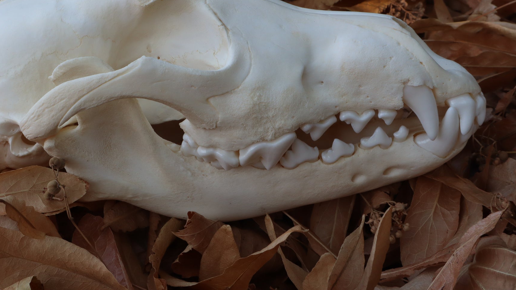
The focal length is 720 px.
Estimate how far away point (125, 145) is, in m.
0.255
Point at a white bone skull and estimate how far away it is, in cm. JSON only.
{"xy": [217, 79], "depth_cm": 23.6}
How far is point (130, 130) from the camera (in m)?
0.253
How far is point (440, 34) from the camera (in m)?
0.323
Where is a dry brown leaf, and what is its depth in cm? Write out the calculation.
Location: (429, 220)
Edge pixels: (413, 264), (443, 184)
Apparent size = sqrt((443 - 413)**2 + (264 - 184)**2) = 85 px
True size ~ 3.2 cm
Depth = focal length * true size / apparent size = 720 * 3.2 / 85 = 27.1 cm
